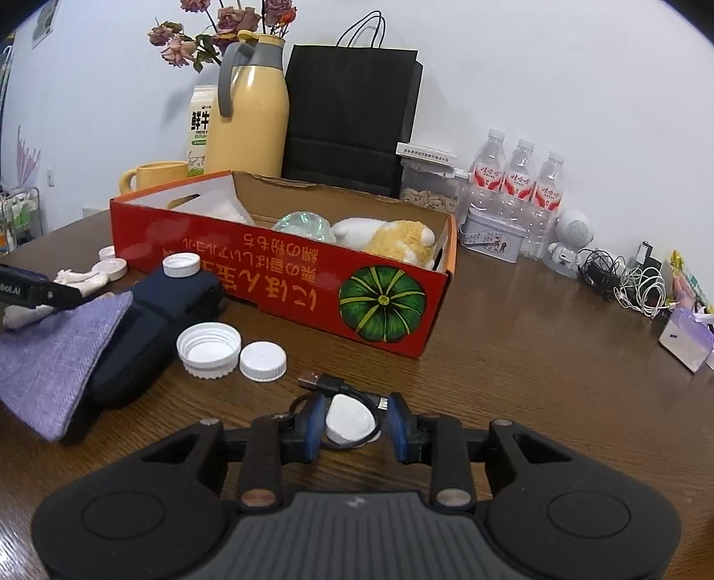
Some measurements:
**Question:** Moving the yellow jug and the white cap at (263, 361) only sideways so that one eclipses the other as seen from the camera, which gets eclipsed, the white cap at (263, 361) or the yellow jug?
**Answer:** the yellow jug

**Question:** Cropping in from just one edge, from which edge, top or bottom, would the yellow jug survive longer than the white cap at (263, 361)?
**Answer:** bottom

**Question:** In image coordinates where y increases downward, which object has the smaller y value: the yellow jug or the white cap at (263, 361)?
**Answer:** the yellow jug

